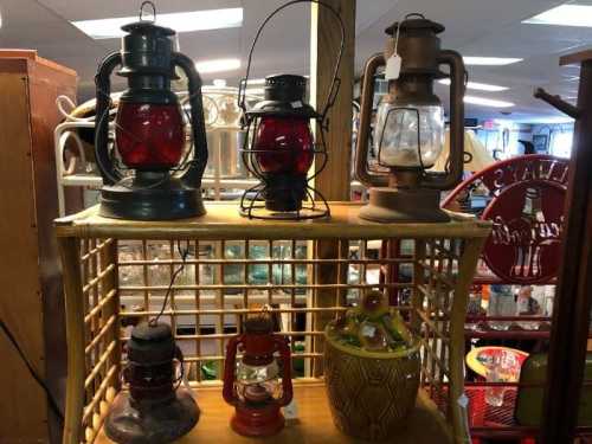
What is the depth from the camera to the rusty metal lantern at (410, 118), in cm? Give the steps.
Opposite edges: (413, 14), (407, 222)
Real span parallel to the image plane ≈ 30.8 cm
Apparent span = sqrt((413 - 407)^2 + (222 - 14)^2) = 208 px
Focal length ≈ 470 px
Distance from the camera = focal length * real span / apparent span = 470 * 30.8 / 208 = 69.6 cm
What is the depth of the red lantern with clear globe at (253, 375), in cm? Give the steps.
Opposite edges: (258, 314), (257, 437)
Real span parallel to the image plane ≈ 20.5 cm
Apparent span = sqrt((258 - 257)^2 + (437 - 314)^2) = 123 px
Distance from the camera = focal length * real span / apparent span = 470 * 20.5 / 123 = 78.3 cm
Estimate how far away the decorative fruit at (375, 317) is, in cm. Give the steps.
Opposite edges: (364, 293), (410, 346)
Real span parallel to the image plane ≈ 11.5 cm
Apparent span = sqrt((410 - 364)^2 + (346 - 293)^2) = 70 px
Distance from the camera = focal length * real span / apparent span = 470 * 11.5 / 70 = 77.2 cm
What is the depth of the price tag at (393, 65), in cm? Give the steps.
Opposite edges: (395, 53), (391, 80)
Real span parallel to the image plane ≈ 3.9 cm
Apparent span = sqrt((395 - 391)^2 + (80 - 53)^2) = 27 px
Distance from the camera = focal length * real span / apparent span = 470 * 3.9 / 27 = 67.9 cm
